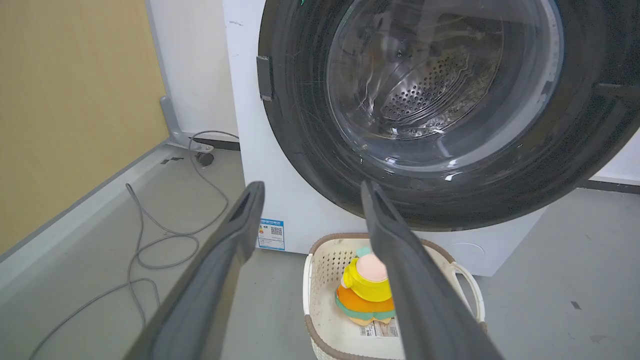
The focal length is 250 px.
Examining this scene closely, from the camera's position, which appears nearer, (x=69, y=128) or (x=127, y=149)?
(x=69, y=128)

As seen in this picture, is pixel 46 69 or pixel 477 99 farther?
pixel 46 69

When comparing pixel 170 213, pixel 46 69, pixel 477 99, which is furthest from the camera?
pixel 170 213

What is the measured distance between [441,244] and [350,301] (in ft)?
0.793

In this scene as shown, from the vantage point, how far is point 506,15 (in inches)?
13.17

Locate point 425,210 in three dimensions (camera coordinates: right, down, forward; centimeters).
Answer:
(19.5, 6.8, 44.6)

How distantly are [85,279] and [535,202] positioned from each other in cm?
97.9

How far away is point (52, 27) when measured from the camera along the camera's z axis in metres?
0.547

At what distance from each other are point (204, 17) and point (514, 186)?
0.991m

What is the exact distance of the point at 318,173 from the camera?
433 mm

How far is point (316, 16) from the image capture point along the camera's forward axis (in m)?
0.328

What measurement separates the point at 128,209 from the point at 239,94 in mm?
669

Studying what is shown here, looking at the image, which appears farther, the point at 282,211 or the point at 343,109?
the point at 282,211

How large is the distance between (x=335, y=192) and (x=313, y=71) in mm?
206

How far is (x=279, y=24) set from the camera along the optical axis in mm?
311

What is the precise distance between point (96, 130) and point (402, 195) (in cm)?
88.2

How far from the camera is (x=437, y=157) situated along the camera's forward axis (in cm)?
45.7

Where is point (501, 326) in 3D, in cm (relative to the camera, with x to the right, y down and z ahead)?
(41.4, 34.8, 53.2)

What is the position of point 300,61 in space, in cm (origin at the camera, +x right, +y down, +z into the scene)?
(-2.5, -16.2, 35.7)

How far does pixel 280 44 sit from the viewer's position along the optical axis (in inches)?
12.89

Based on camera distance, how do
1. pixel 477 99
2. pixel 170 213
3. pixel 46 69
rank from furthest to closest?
pixel 170 213 > pixel 46 69 > pixel 477 99

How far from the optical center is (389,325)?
524 millimetres

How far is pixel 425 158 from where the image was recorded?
18.16 inches
